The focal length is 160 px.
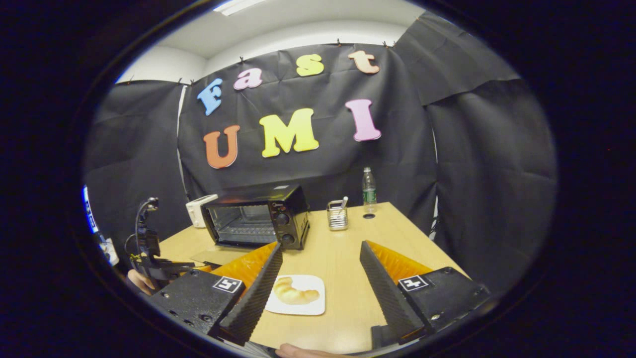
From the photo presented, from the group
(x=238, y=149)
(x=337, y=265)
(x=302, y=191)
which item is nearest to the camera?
(x=337, y=265)

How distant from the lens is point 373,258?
10.7 cm

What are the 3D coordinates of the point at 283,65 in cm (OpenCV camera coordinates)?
(-25.9, -96.5, 83.8)

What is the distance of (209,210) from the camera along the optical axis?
0.452m

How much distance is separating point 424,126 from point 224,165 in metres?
1.332

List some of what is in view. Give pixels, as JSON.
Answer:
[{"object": "mesh holder", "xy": [338, 218]}, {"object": "water bottle", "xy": [367, 186]}]

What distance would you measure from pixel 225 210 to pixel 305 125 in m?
0.684

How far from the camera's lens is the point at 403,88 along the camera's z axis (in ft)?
2.505

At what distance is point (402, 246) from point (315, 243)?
11.15 inches

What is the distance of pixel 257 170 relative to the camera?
0.936 m

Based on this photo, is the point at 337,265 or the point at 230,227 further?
the point at 230,227

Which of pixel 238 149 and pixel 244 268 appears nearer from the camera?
pixel 244 268

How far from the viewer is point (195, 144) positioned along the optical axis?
91.3 cm

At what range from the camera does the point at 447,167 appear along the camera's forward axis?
26.79 inches

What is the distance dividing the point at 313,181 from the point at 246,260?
2.677ft

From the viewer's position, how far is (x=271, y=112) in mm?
898

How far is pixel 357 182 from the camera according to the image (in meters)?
0.890

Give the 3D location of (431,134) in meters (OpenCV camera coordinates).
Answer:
(0.700, -0.342, 0.772)
